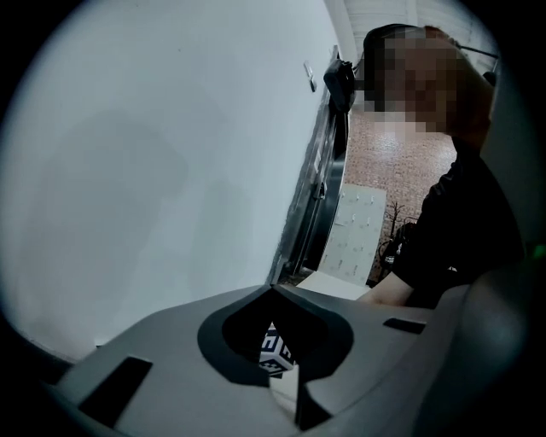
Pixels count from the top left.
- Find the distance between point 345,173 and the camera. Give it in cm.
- 259.9 cm
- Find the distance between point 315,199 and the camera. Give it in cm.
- 139.2 cm
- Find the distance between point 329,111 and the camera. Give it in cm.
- 155.1 cm
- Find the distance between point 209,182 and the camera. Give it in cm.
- 24.1 cm
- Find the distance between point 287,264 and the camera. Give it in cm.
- 140.3 cm
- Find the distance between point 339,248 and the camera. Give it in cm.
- 202.3 cm
